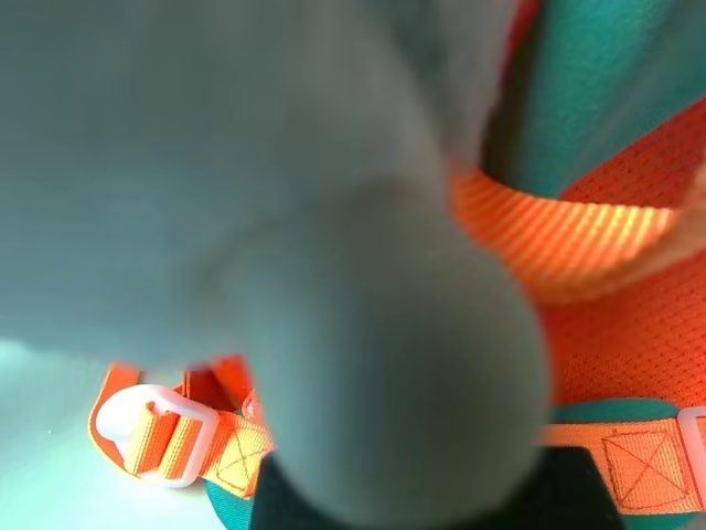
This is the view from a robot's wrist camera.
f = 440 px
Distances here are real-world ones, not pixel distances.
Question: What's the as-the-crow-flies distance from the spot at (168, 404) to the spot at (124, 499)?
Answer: 112 millimetres

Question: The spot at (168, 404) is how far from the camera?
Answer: 121 millimetres

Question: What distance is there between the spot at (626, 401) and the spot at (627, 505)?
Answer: 21 millimetres

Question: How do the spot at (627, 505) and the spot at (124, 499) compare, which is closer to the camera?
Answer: the spot at (627, 505)

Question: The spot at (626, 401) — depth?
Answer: 93 millimetres

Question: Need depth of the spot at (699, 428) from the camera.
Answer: 90 millimetres

